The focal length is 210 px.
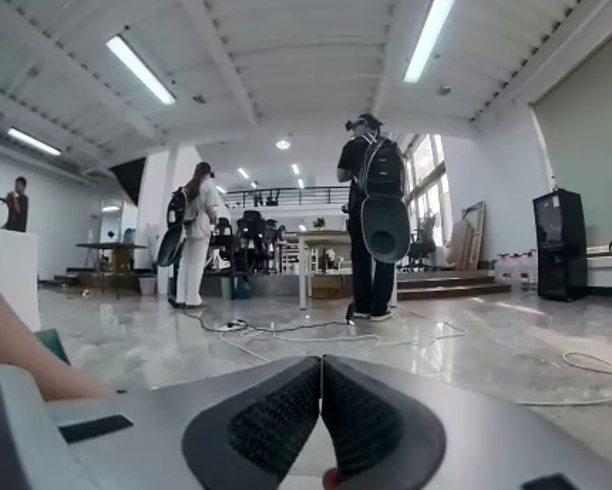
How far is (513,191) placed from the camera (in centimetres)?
239.1

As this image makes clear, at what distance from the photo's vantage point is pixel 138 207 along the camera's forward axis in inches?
146.97

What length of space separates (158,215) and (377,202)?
453.0cm

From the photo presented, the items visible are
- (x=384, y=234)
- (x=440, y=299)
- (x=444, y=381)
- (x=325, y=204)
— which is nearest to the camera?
(x=444, y=381)

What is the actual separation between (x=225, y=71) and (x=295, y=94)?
43.78 inches

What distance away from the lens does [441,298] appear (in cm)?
229.5

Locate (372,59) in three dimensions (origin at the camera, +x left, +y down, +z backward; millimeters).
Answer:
(-800, -2380, -2172)

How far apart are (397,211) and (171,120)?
13.446 feet

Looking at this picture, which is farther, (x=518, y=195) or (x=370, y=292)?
(x=518, y=195)

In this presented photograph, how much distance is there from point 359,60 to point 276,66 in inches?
42.17

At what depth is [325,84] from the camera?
2693 mm

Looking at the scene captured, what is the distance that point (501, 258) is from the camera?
254.9 cm

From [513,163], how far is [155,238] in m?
6.57

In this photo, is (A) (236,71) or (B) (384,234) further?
(A) (236,71)

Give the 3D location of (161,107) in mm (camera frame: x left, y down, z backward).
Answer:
(2414, -2253, -2883)

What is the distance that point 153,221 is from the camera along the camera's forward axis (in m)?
4.00

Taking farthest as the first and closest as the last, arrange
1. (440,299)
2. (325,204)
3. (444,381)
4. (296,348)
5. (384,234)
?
1. (325,204)
2. (440,299)
3. (384,234)
4. (296,348)
5. (444,381)

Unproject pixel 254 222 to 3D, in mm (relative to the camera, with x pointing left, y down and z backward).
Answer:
(941, -399, -3855)

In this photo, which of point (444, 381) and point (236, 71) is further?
point (236, 71)

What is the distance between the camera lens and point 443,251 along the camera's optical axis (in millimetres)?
4001

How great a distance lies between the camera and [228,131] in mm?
3429

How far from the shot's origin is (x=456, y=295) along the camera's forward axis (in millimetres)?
2275

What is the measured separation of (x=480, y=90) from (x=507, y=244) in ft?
8.02
